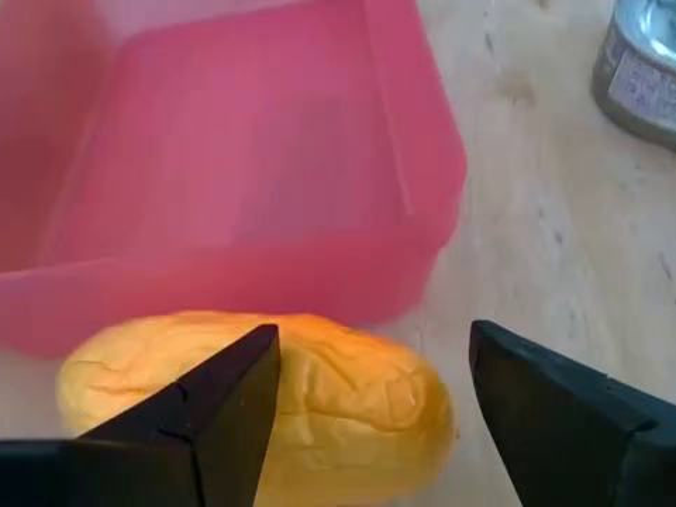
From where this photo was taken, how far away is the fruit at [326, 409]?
I'd estimate 9.4 centimeters.
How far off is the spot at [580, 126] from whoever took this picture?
Estimated at 20.0 centimeters.
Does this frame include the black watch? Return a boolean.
False
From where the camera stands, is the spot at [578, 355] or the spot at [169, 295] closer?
The spot at [169, 295] is closest.
